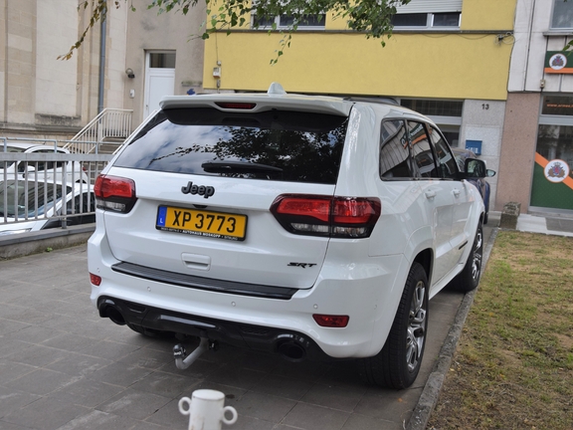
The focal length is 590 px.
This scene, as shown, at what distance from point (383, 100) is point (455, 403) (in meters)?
2.25

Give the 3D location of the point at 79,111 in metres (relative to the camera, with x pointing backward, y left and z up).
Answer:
(-23.75, 8.27, 4.11)

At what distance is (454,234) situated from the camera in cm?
525

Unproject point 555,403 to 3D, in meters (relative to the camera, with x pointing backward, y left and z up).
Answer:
(-3.87, -1.77, -1.24)

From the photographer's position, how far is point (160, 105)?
400 centimetres

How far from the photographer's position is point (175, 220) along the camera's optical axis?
3529mm

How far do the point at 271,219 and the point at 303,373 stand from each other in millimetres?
1417

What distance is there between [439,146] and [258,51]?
1363 cm

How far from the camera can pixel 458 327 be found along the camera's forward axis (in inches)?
203

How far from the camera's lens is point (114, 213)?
12.3 ft

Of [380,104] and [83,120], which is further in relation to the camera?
[83,120]

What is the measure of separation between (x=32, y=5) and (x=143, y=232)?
21.0 meters

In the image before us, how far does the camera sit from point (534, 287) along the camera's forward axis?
23.4ft

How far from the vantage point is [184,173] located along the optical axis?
354 centimetres

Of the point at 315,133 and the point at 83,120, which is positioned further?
the point at 83,120

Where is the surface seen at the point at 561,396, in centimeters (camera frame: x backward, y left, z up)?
(-398, -187, -123)

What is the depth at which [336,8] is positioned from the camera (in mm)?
7295

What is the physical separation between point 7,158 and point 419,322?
5215 mm

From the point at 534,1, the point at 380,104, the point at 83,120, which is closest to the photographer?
the point at 380,104

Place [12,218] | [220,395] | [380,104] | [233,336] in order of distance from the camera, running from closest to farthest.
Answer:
[220,395]
[233,336]
[380,104]
[12,218]

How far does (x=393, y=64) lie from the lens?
16764 mm

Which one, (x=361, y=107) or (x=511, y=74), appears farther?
(x=511, y=74)

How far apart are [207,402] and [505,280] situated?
5.90 m
